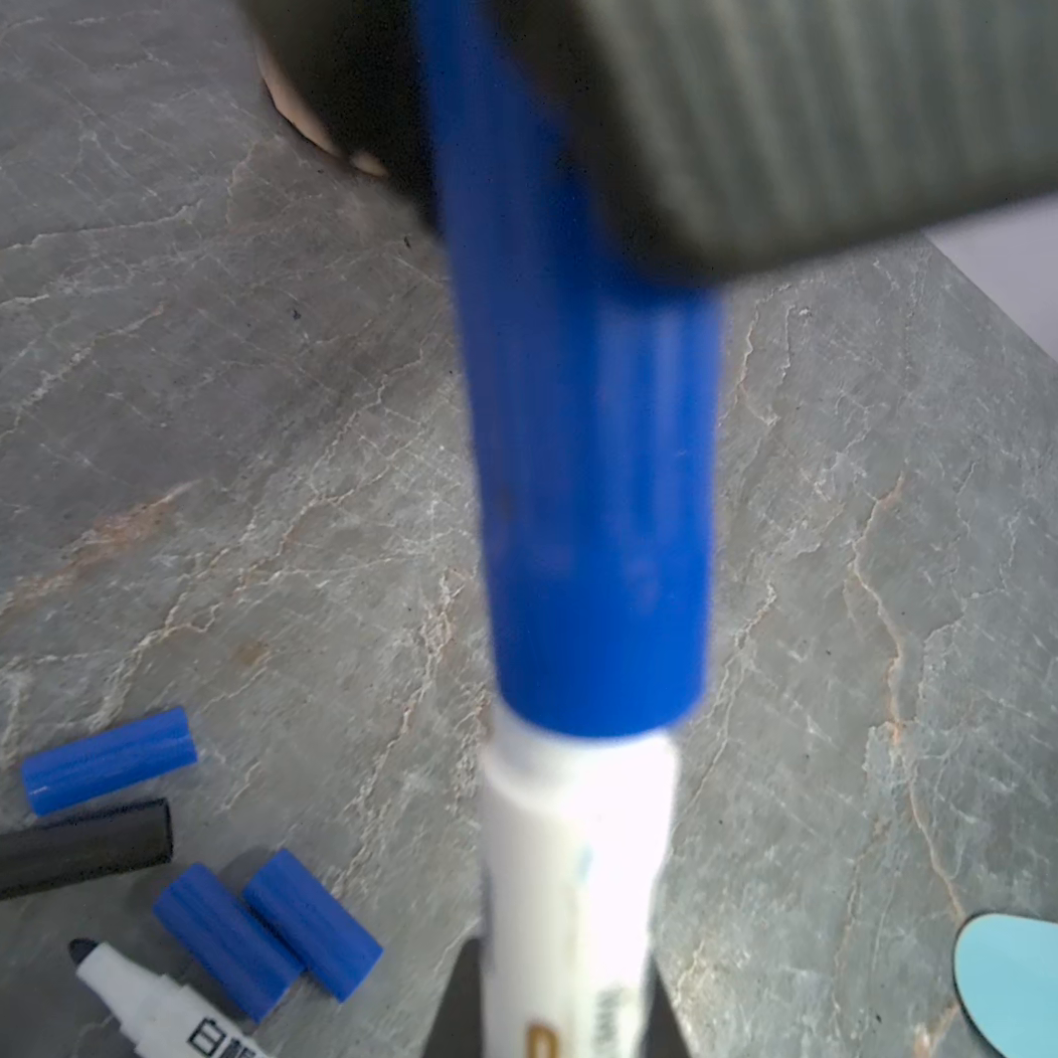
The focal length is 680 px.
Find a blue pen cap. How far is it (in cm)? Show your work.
Pixel: (287, 896)
Edge pixels: (260, 870), (363, 977)
Apparent size = sqrt((363 - 260)^2 + (977 - 870)^2) = 149 px
Physical size: about 3.3 cm
Distance from the camera = focal length * physical size / apparent size = 680 * 3.3 / 149 = 15.1 cm
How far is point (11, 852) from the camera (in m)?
0.144
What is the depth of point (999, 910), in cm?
24.0
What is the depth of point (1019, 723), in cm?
28.7
